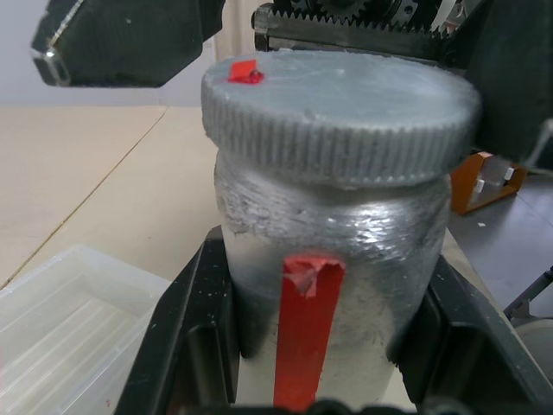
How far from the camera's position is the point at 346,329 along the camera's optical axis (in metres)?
0.062

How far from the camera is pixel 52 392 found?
0.201 meters

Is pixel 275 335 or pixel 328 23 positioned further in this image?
pixel 328 23

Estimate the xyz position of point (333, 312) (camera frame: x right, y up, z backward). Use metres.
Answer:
(0.010, -0.018, -0.059)

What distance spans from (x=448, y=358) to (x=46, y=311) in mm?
272

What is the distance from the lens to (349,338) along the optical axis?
0.063 m

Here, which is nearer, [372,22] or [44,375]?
[372,22]

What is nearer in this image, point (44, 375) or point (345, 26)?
point (345, 26)

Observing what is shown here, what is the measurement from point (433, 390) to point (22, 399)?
237mm

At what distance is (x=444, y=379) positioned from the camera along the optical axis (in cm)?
6.5

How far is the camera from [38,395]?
0.658 ft

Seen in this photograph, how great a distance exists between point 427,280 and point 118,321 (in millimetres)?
236

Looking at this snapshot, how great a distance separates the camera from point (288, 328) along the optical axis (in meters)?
0.061

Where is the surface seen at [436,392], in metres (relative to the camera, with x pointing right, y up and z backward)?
(0.032, -0.037, -0.067)

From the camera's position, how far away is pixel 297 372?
0.067 m

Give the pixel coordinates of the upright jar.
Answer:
[333,286]

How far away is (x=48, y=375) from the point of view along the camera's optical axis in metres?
0.210
